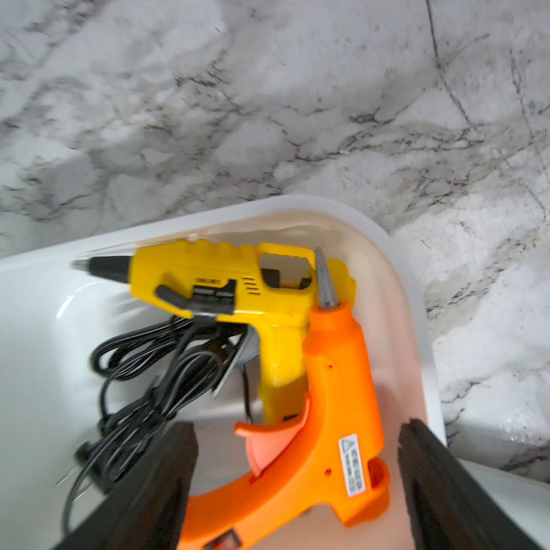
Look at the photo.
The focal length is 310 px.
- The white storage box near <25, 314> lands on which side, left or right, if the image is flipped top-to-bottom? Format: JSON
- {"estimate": "left"}
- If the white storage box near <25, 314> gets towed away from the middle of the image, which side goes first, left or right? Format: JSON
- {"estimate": "left"}
